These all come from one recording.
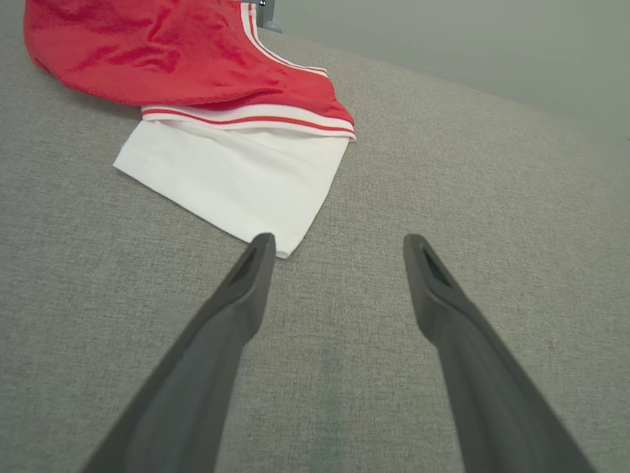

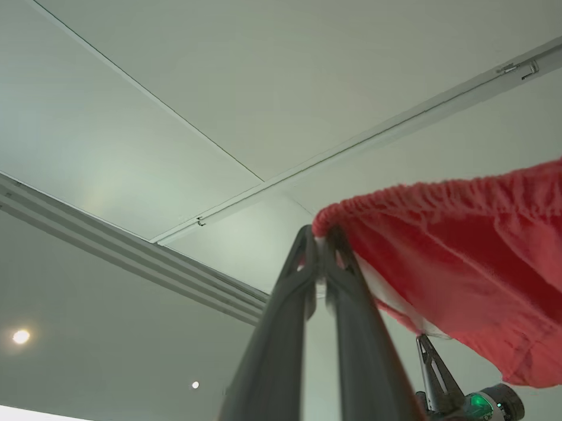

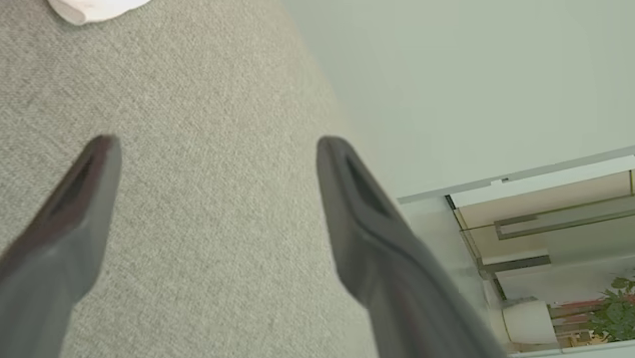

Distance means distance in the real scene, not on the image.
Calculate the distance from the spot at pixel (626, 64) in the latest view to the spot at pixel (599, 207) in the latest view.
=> roughly 125.7 inches
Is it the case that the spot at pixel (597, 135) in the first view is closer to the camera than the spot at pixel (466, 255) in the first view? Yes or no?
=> No.
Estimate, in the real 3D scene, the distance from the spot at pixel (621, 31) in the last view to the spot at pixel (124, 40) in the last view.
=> About 32.3 inches.
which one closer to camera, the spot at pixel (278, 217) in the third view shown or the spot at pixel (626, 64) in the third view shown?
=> The closer one is the spot at pixel (278, 217) in the third view shown.
